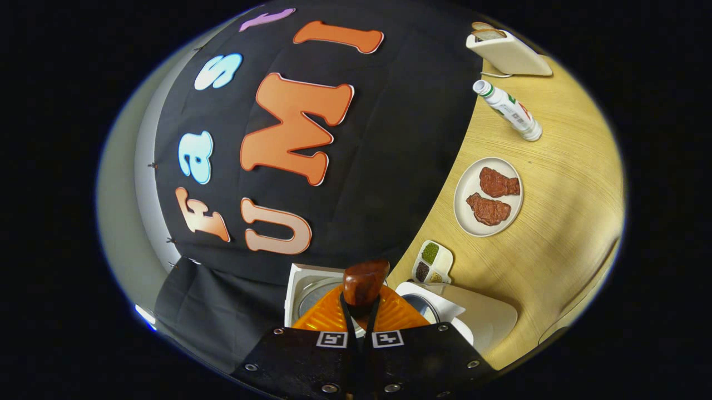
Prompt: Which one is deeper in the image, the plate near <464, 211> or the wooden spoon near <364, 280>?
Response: That's the plate.

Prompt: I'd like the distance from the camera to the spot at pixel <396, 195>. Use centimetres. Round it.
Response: The spot at pixel <396, 195> sits about 62 centimetres away.

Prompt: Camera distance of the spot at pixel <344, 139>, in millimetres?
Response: 510 millimetres.

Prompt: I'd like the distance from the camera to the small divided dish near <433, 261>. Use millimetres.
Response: The small divided dish near <433, 261> sits about 475 millimetres away.

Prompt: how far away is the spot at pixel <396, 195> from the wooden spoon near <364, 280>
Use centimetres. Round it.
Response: Approximately 55 centimetres.

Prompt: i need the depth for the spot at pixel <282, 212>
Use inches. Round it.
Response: Looks like 24 inches.

